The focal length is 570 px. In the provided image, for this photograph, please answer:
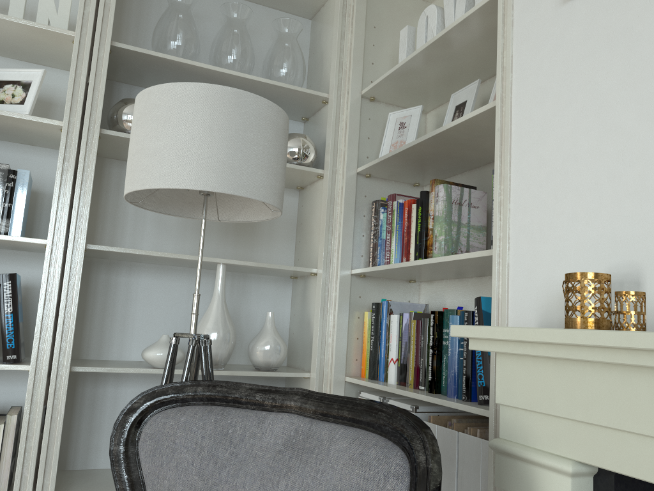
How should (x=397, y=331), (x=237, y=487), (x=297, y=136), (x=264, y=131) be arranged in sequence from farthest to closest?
(x=297, y=136), (x=397, y=331), (x=264, y=131), (x=237, y=487)

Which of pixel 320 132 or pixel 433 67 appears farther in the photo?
pixel 320 132

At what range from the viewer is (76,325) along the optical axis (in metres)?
2.18

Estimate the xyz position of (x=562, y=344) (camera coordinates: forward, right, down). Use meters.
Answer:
(0.92, 0.38, 0.16)

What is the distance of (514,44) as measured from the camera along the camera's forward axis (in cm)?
142

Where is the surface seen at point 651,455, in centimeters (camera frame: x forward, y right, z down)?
(80, 46, 30)

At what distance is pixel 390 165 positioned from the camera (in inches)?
84.2

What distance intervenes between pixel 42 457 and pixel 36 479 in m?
0.13

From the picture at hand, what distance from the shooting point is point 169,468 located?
1220 mm

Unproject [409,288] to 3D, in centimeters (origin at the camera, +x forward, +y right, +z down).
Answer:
(234, 34, 18)

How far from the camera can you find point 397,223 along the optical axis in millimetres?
2086

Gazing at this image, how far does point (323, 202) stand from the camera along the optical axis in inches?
89.9

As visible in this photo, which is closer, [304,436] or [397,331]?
[304,436]

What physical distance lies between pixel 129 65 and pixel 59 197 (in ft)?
2.08

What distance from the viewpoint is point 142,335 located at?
228cm

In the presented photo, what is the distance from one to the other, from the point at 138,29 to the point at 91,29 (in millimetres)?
481

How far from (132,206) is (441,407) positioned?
56.3 inches

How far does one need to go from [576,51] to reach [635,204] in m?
0.39

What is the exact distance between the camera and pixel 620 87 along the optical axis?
1117 mm

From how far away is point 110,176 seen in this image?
2.29m

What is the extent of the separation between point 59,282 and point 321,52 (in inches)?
59.0

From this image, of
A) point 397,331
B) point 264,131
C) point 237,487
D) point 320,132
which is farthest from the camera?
point 320,132
